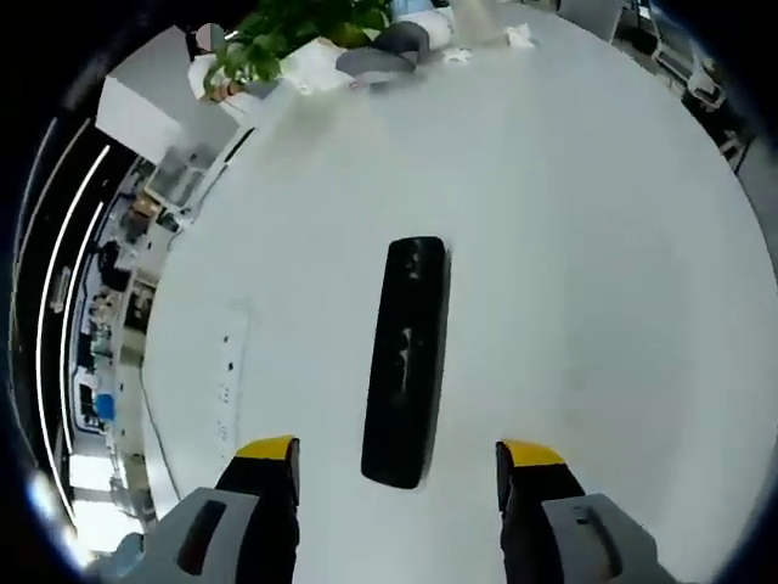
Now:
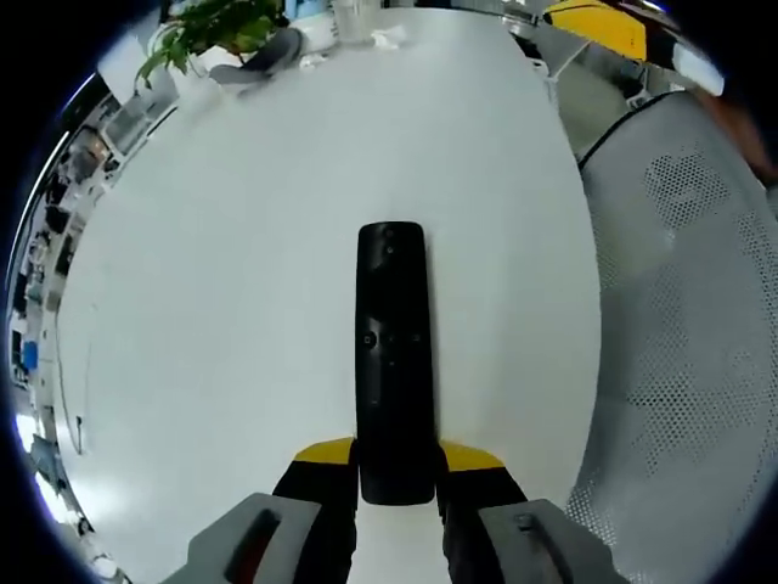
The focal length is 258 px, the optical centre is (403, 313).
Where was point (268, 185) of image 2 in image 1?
[599, 187]
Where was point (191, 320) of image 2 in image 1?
[595, 358]
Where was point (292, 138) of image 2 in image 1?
[568, 134]
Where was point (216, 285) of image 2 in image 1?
[618, 306]
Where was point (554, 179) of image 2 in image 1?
out of view
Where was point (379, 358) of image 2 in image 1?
moved
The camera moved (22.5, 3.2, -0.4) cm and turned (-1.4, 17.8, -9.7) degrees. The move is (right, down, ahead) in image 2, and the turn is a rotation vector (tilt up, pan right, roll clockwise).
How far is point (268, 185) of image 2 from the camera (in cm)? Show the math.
Same point in image 1: (599, 187)
Lens distortion: too large to triangulate
Estimated depth ≈ 17.4 cm
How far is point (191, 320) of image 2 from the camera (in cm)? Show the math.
Same point in image 1: (595, 358)
Lens distortion: too large to triangulate
Estimated depth ≈ 14.7 cm
